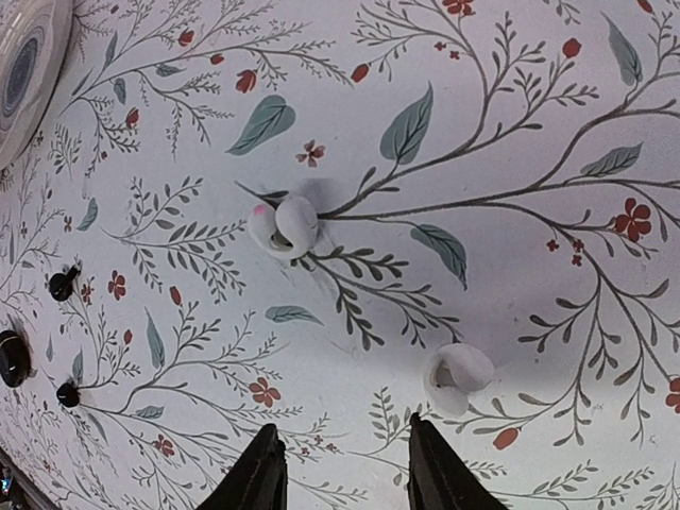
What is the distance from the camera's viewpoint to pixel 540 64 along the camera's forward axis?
10.8cm

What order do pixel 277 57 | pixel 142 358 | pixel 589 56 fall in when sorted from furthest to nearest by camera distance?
pixel 142 358 > pixel 277 57 > pixel 589 56

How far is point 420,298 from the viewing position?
0.413 ft

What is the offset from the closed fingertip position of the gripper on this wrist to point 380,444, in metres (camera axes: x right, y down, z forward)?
(0.015, 0.025, 0.039)

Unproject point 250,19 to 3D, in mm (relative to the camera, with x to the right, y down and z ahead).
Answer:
(-43, -111, 144)

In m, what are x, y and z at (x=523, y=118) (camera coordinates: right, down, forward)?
(0.065, -0.048, 0.112)

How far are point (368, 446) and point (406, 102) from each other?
0.136m

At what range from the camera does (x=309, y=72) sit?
5.35 inches

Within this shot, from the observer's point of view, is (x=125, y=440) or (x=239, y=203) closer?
(x=239, y=203)

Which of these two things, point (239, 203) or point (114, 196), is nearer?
point (239, 203)

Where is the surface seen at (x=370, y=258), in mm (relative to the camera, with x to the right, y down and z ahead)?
(10, 2, 131)

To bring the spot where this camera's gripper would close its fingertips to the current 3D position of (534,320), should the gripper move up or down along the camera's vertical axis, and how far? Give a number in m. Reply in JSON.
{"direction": "up", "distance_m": 0.029}

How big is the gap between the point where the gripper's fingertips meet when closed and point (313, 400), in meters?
0.049

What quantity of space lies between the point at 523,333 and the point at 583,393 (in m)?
0.036

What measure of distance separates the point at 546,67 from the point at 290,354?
0.150 m

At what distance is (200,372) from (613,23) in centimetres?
23.9

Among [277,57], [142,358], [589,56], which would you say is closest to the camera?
[589,56]

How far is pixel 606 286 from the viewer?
10.5 centimetres

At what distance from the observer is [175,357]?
16.3cm

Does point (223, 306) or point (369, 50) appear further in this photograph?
point (223, 306)

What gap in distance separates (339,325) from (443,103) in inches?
3.59

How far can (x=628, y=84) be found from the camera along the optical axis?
97 mm

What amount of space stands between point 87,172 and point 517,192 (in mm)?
230

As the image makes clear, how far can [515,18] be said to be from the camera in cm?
10.9

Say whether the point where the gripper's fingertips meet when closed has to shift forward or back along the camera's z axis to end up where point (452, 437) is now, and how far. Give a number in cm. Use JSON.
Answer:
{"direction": "forward", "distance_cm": 3.0}

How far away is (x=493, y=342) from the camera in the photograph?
118 millimetres

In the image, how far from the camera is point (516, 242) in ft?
0.377
